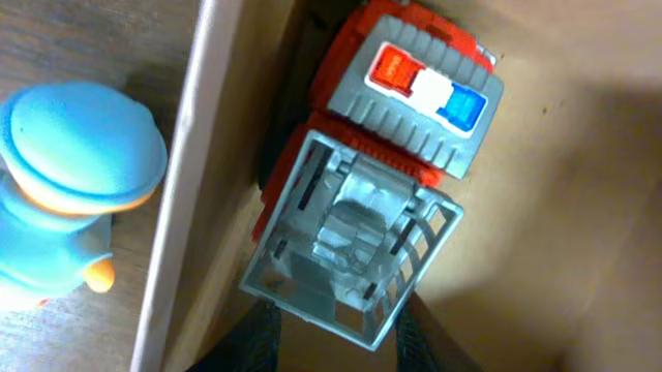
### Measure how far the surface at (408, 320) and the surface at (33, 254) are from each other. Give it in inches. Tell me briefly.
The actual distance between the surface at (408, 320) and the surface at (33, 254) is close to 5.6in.

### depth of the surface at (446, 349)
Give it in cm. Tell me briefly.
The surface at (446, 349) has a depth from the camera of 6.2cm.

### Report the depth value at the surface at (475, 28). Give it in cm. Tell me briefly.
From where the picture was taken, the surface at (475, 28) is about 14.3cm away.

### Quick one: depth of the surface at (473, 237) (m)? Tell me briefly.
From the viewpoint of this photo, the surface at (473, 237) is 0.168m away.

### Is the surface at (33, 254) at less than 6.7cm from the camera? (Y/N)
N.

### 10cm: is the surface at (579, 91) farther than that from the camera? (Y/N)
Y.

